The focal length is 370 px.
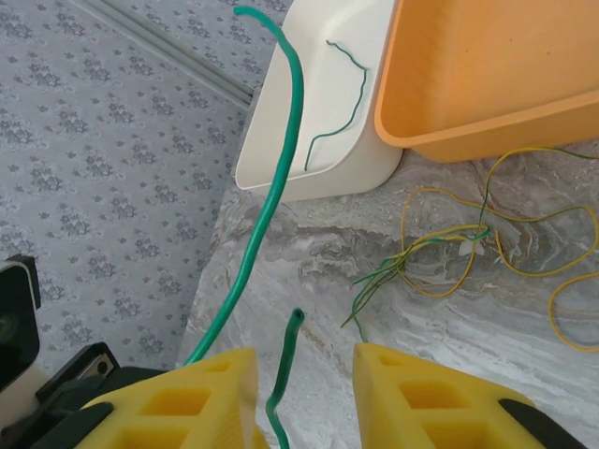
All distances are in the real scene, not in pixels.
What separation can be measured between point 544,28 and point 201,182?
0.65 m

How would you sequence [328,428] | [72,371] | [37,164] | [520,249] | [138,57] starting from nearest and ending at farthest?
[72,371] < [520,249] < [328,428] < [37,164] < [138,57]

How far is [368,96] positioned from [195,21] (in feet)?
1.43

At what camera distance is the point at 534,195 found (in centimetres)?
27.9

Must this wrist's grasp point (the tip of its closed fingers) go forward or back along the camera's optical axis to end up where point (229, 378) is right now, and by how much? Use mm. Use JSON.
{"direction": "back", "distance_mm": 20}

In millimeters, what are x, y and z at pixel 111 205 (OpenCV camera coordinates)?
(-351, -36, 675)

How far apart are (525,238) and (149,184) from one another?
656 millimetres

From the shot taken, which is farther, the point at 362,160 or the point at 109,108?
the point at 109,108

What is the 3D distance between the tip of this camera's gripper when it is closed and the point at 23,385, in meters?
0.13

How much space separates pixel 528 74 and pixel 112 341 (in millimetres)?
717

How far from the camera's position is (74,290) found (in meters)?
0.62

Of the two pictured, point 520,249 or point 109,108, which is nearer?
point 520,249

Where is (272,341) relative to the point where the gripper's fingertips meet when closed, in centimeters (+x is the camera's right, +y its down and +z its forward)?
(-3.6, 11.2, 36.8)

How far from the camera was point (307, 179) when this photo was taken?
39.8 centimetres

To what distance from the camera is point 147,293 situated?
69.7 centimetres

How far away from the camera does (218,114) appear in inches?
33.04

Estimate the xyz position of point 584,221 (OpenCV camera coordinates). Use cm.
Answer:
(19.4, -0.3, 24.8)

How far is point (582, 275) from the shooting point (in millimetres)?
237

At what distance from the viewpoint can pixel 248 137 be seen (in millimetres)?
551

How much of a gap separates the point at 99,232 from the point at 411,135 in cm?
56.9

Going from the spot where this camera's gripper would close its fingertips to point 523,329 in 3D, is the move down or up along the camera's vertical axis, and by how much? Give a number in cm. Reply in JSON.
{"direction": "down", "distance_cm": 3.8}

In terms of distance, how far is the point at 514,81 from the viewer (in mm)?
320

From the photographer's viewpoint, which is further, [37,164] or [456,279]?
[37,164]

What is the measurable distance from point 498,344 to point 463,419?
0.24 meters

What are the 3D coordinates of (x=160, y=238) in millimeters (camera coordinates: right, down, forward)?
(-279, 28, 725)

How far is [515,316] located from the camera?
26.0 centimetres

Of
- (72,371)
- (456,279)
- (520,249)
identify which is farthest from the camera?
(456,279)
